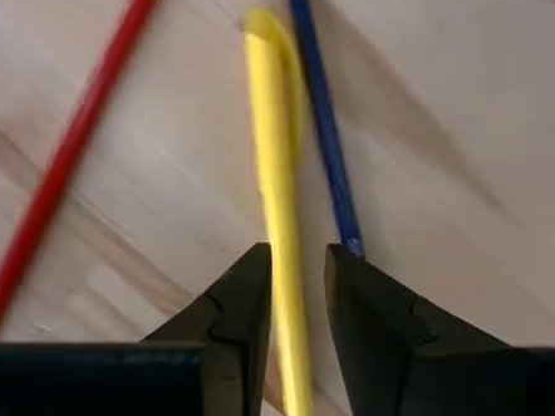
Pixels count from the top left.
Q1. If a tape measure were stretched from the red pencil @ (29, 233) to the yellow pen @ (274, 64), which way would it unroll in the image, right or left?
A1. right

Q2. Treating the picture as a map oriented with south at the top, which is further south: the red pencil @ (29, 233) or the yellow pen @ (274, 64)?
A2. the yellow pen

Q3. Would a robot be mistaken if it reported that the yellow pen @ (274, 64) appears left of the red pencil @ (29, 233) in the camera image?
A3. yes

